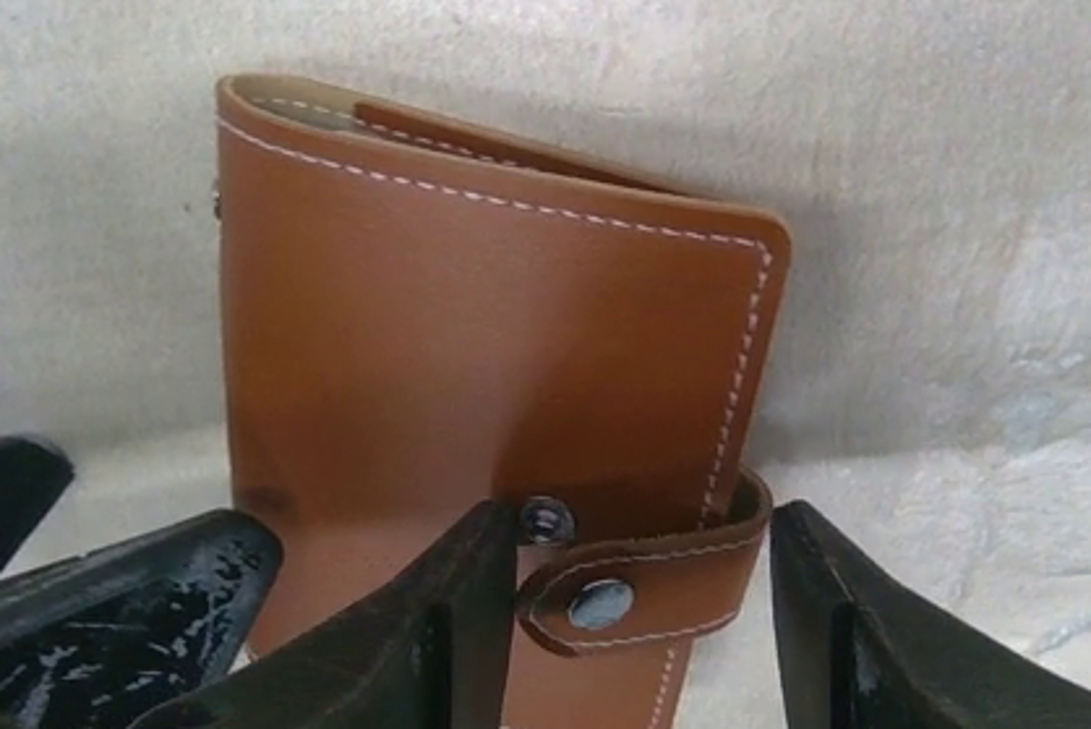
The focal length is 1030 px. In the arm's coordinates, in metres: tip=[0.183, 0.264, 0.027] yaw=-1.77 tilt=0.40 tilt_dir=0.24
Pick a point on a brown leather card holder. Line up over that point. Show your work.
Brown leather card holder: pixel (473, 312)
Going straight down, the gripper lands at: (643, 525)
Gap right in the image ≈ -0.020 m
Gap up in the image ≈ 0.035 m
Image right, in the arm's axes = (cos(yaw), sin(yaw)) = (cos(-1.77), sin(-1.77)) = (-0.198, -0.980)
Image up, in the arm's axes = (-sin(yaw), cos(yaw)) = (0.980, -0.198)
Move = gap right · image right + gap up · image up = -0.020 · (-0.198, -0.980) + 0.035 · (0.980, -0.198) = (0.038, 0.013) m
New position = tip + move = (0.183, 0.264) + (0.038, 0.013) = (0.221, 0.277) m
Length of the move = √(0.038² + 0.013²) = 0.040 m
Lined up before moving (within 0.02 m)? 0.040 ≥ 0.02, so no
